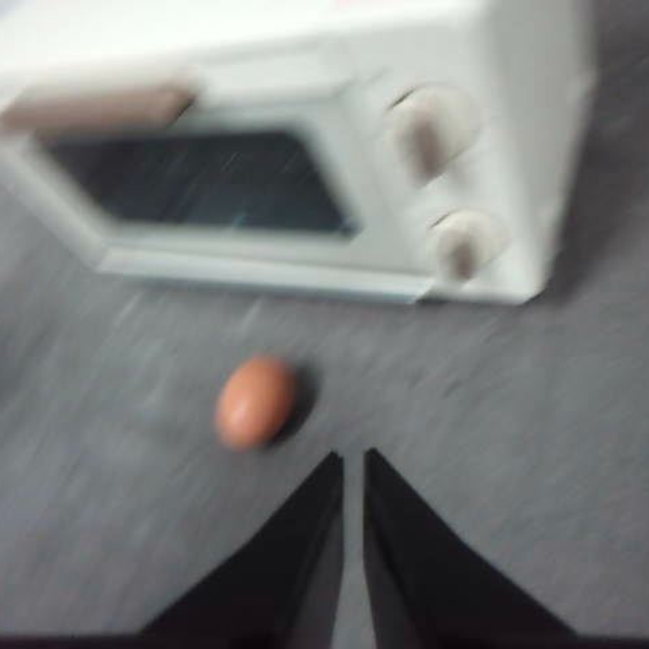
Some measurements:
In the wrist camera view, aligning the jaws with the oven takes a move of 0.8 inches left and 1.7 inches up.
In the pointing direction, the distance still to close between the jaws and the egg is 8.4 inches.
Centering the tool tip on the egg calls for a sideways translation of 2.2 inches left.
